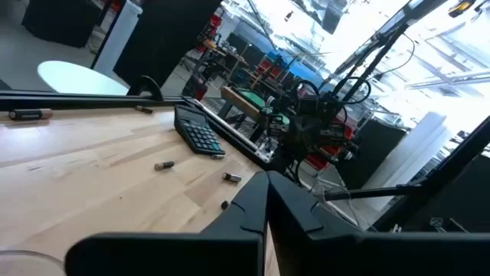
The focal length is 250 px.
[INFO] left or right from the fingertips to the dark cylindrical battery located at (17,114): left
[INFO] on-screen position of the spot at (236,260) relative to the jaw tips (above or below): below
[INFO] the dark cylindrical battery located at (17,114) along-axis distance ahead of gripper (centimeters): 22.1
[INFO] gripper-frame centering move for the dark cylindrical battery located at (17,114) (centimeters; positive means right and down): -31.5, 2.4
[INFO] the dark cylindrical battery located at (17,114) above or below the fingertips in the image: above
